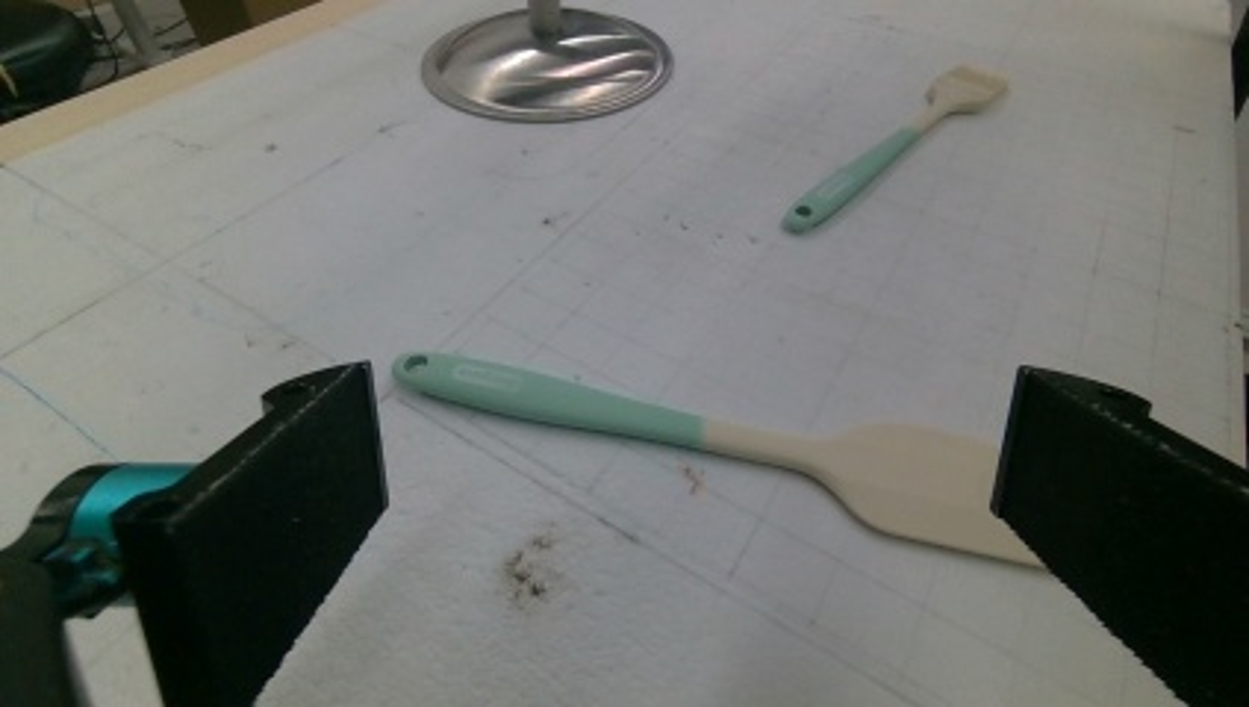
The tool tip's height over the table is 8.1 centimeters.
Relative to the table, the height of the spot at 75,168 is 0.0 centimeters.
